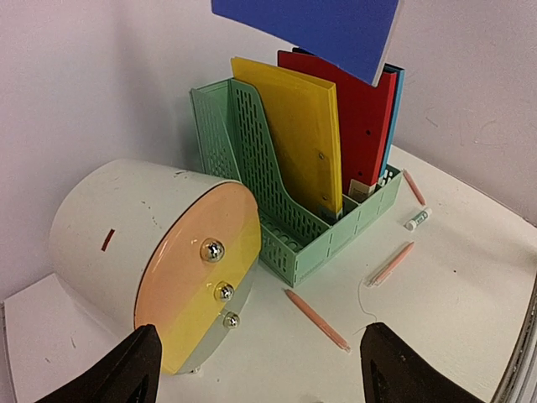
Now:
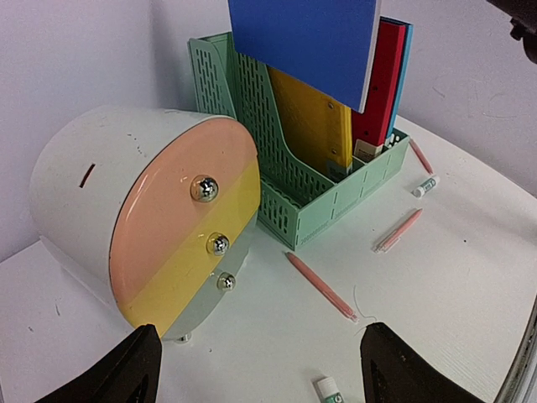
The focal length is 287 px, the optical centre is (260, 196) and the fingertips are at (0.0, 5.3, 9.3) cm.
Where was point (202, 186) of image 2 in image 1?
[210, 249]
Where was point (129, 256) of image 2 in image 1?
[151, 312]
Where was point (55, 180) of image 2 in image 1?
[76, 240]
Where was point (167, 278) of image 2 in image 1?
[182, 324]
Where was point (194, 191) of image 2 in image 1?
[203, 253]
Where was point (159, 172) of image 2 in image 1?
[174, 243]
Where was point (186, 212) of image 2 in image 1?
[197, 271]
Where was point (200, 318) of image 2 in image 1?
[209, 353]
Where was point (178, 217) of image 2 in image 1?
[190, 275]
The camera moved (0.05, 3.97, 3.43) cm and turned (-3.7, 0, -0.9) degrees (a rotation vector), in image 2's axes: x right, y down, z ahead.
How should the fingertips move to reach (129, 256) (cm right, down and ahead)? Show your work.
In image 1: (151, 312)
Lens distortion: too large to triangulate
Depth by eye ≈ 18.9 cm
Right of the camera ≈ -9.4 cm
Down from the camera ≈ 4.3 cm
Offset = (right, down, depth) - fingertips = (-9.4, 4.3, 18.9) - (0.0, 5.3, 9.3) = (-9.4, -1.0, 9.6) cm
Would the fingertips close on that exact spot? no
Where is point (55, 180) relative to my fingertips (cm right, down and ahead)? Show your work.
In image 1: (76, 240)
Lens distortion: too large to triangulate
Depth by eye ≈ 21.8 cm
Right of the camera ≈ -18.9 cm
Down from the camera ≈ -1.4 cm
Offset = (right, down, depth) - fingertips = (-18.9, -1.4, 21.8) - (0.0, 5.3, 9.3) = (-18.9, -6.7, 12.5) cm
Would the fingertips close on that exact spot? no
